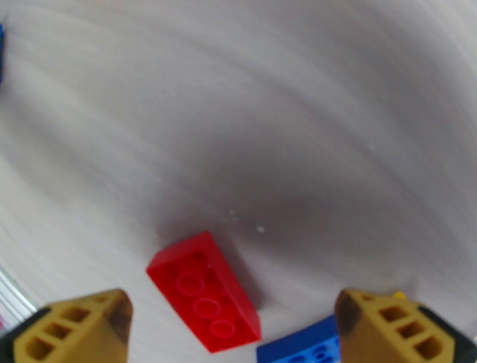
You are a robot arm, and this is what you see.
Q1. Which has fewer pixel columns between it and the image's right edge: the blue lego located at (315, 344) or the red lego located at (191, 273)? Return JSON.
A1. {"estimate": "the blue lego"}

Q2. For someone standing across from the camera and looking straight back at it, is the red lego located at (191, 273) to the right or left of the blue lego located at (315, 344)? Return JSON.
A2. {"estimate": "right"}

